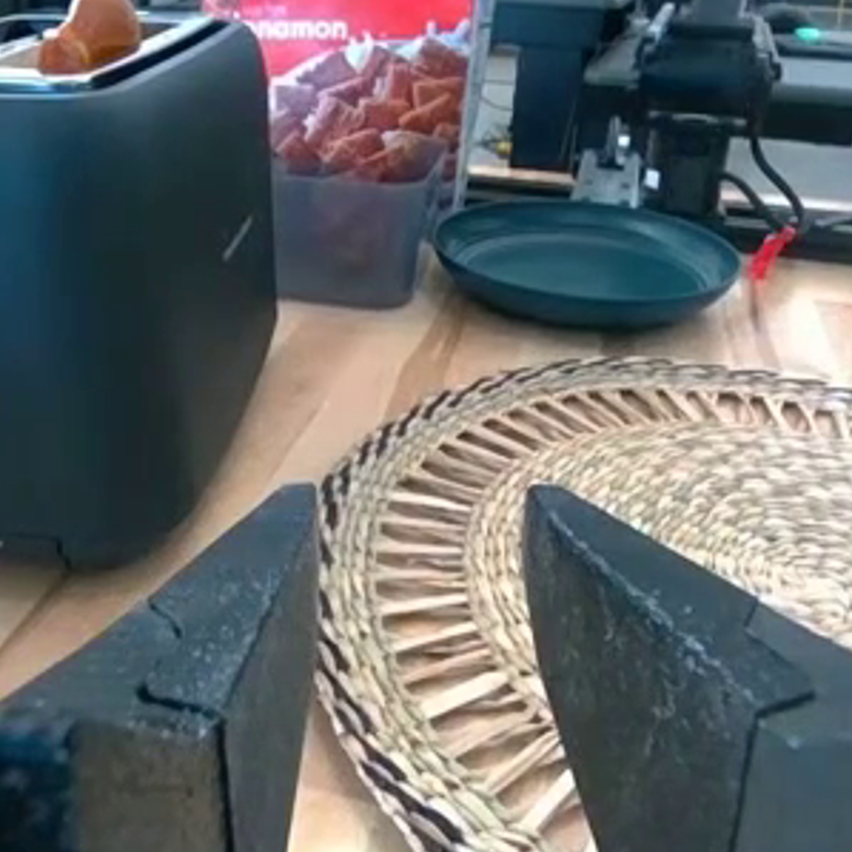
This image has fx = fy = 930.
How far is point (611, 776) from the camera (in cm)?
8.0
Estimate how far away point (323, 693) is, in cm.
29.5
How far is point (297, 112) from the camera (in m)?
0.693
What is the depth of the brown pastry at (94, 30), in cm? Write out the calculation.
Actual size ≈ 2.7 cm
Opposite edges: (67, 15), (132, 51)
Size in the image = sqrt((132 - 67)^2 + (51 - 15)^2) = 74 px
Distance from the camera = focal length * actual size / size in the image = 930 * 2.7 / 74 = 33.9 cm
